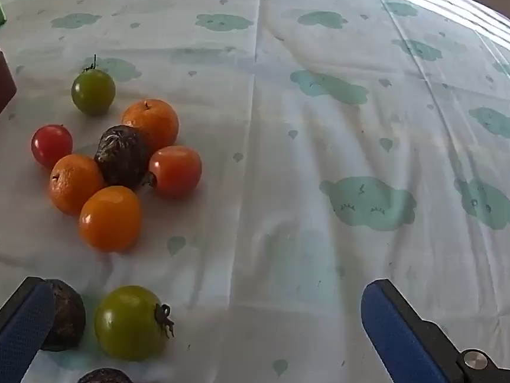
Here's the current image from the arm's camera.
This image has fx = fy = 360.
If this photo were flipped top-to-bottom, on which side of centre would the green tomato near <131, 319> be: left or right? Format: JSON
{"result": "left"}
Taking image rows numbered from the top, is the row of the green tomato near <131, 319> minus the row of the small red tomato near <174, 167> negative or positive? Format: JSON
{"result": "positive"}
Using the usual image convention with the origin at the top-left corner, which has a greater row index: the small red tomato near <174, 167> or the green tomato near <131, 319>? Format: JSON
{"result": "the green tomato"}
